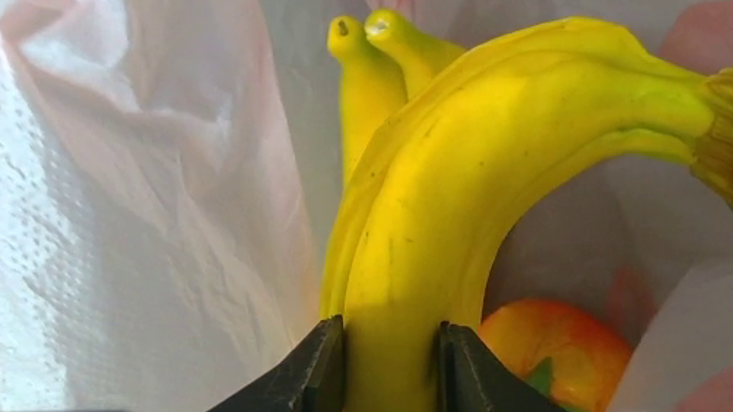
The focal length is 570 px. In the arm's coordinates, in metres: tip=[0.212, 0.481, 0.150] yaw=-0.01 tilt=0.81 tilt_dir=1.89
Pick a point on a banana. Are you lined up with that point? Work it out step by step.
Banana: pixel (373, 92)
Going straight down, the gripper lands at: (398, 335)
Error right in the image ≈ -0.019 m
Error up in the image ≈ 0.068 m
Image right, in the arm's axes = (cos(yaw), sin(yaw)) = (cos(-0.01), sin(-0.01)) = (1.000, -0.010)
Image up, in the arm's axes = (-sin(yaw), cos(yaw)) = (0.010, 1.000)
Move = error right × image right + error up × image up = -0.019 × (1.000, -0.010) + 0.068 × (0.010, 1.000) = (-0.018, 0.068) m
New position = tip + move = (0.212, 0.481) + (-0.018, 0.068) = (0.194, 0.549) m
Length of the move = √((-0.018)² + 0.068²) = 0.070 m
Lined up (within 0.02 m)? 0.070 ≥ 0.02, so no
